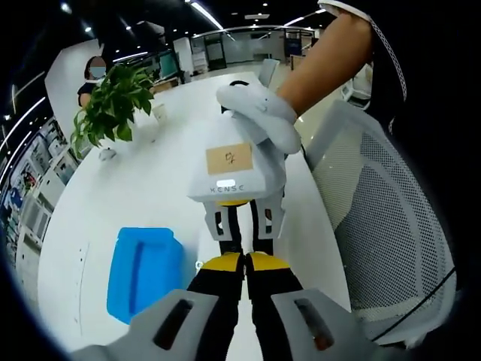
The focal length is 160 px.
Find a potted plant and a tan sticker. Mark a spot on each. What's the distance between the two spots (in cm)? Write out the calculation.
Potted plant: at (122, 93), depth ~ 34.2 cm
Tan sticker: at (229, 158), depth ~ 8.6 cm
Gap in the image plane ~ 47.1 cm
Depth gap = 34.2 - 8.6 = 25.6 cm
Total distance = sqrt(gap in the image plane**2 + depth gap**2) = sqrt(47.1**2 + 25.6**2) = 53.6 cm
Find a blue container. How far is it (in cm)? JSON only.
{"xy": [146, 267], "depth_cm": 21.3}
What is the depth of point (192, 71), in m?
4.49
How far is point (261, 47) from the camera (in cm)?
455.4
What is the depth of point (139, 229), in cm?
21.5
